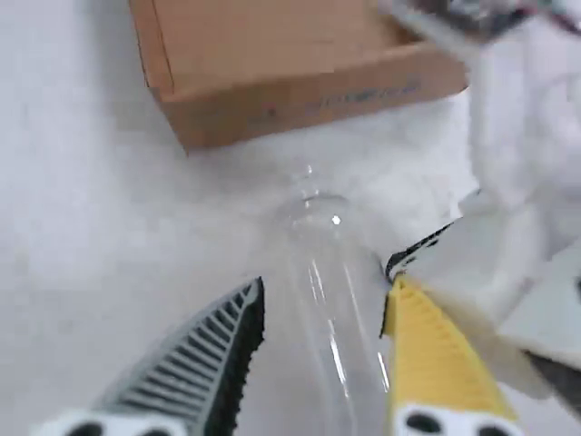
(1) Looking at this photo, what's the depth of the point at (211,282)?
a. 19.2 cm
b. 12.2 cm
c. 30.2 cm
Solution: a.
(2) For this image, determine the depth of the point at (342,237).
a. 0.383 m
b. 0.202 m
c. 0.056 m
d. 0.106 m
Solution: b.
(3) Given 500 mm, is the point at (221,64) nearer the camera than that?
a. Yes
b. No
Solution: a.
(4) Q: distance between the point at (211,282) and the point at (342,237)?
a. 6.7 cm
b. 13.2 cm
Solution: a.
